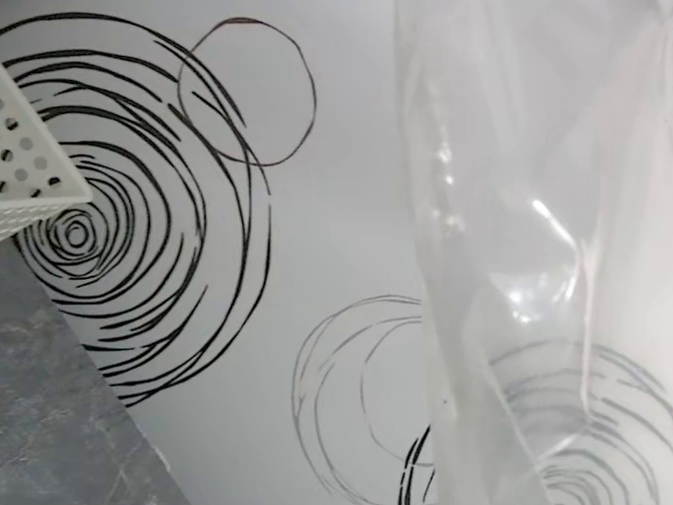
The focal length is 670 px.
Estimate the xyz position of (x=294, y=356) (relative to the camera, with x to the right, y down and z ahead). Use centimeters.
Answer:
(-3.2, 9.2, 65.9)

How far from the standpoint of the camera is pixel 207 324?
0.673 meters

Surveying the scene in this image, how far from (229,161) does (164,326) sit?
5.94 inches

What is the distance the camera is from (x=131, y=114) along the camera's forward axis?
0.685m

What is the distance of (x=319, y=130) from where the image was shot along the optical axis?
658 millimetres

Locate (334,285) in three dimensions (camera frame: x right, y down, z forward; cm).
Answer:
(0.4, 3.0, 65.4)

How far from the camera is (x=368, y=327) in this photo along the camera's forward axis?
2.127 feet

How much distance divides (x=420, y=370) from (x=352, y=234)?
13.4 centimetres

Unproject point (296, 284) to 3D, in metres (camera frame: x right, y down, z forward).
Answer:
(-0.029, 0.029, 0.660)

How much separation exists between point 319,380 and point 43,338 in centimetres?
21.2

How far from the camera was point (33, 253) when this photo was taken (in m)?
0.700

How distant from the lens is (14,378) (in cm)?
53.1

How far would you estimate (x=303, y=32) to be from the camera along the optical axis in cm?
66.1

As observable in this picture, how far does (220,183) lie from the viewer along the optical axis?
0.672 meters

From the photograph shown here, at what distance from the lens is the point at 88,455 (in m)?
0.542
